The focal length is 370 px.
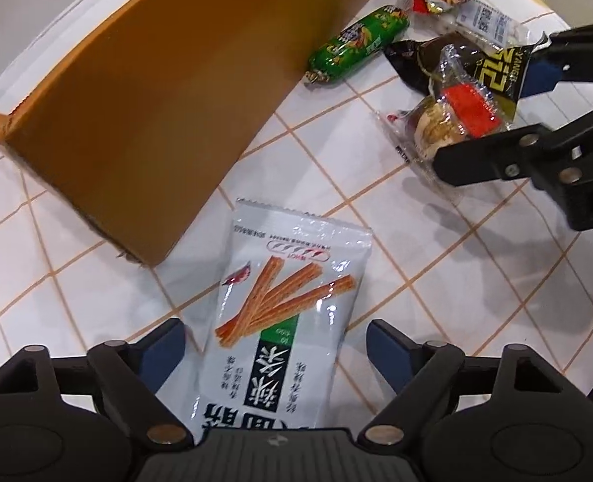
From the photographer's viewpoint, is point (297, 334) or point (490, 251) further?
point (490, 251)

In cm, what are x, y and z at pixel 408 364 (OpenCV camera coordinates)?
(3.4, 3.7, 10.3)

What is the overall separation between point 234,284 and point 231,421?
5.8cm

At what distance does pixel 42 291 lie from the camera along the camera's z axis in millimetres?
156

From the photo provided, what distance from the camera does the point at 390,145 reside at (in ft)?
0.630

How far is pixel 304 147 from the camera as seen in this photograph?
18.8 cm

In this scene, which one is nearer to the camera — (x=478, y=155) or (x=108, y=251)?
(x=478, y=155)

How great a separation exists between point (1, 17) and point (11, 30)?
0.051ft

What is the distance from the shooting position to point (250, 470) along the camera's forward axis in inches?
2.05

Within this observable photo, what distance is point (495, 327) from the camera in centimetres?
16.6

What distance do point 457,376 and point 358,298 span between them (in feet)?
0.270

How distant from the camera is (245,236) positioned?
166mm

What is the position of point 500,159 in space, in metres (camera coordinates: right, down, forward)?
(0.075, -0.029, 0.118)

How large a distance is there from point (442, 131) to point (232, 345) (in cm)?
13.2

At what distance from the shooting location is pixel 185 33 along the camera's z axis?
8.9cm

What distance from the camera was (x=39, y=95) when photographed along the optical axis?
58 mm

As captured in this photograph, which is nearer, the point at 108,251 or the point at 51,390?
the point at 51,390

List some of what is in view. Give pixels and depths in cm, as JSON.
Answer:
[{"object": "flat white spicy-stick packet", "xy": [281, 319], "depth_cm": 15.1}, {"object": "tall orange cardboard box", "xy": [156, 105], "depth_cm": 9.8}]
